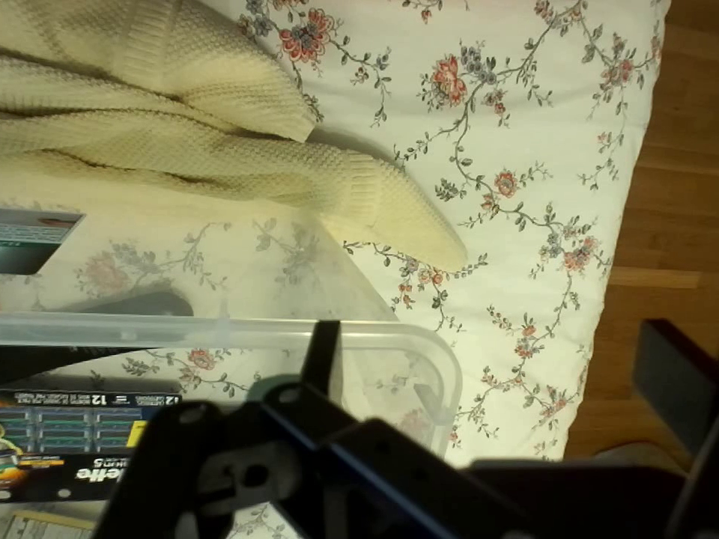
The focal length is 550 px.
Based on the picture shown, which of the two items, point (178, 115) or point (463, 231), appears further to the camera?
point (463, 231)

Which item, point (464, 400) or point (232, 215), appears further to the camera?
point (464, 400)

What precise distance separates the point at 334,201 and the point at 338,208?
1.1cm

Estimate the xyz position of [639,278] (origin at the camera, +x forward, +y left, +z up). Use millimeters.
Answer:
(1875, -982, -30)

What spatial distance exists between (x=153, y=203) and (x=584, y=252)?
0.43m

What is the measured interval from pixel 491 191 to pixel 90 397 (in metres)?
0.41

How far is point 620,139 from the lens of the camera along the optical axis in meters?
0.55

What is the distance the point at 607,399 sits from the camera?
2093 millimetres

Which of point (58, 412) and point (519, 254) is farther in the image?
point (519, 254)

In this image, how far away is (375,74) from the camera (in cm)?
45.5

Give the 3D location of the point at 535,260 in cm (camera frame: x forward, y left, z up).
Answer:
(57.1, -18.6, 0.9)

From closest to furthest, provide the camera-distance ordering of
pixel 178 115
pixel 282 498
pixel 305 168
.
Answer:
pixel 282 498 < pixel 178 115 < pixel 305 168

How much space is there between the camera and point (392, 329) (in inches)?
9.31

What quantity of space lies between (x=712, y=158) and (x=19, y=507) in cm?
196.0

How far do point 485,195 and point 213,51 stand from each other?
274 mm

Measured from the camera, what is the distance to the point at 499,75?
0.48 metres

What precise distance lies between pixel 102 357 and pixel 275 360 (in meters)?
0.15

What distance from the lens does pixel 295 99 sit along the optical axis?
1.343 feet

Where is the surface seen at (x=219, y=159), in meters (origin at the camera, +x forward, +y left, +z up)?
(0.400, 0.099, 0.079)

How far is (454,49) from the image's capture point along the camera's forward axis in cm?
46.1

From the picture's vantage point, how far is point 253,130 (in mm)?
421

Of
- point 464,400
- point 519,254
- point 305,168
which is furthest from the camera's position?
point 464,400

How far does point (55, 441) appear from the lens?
514mm
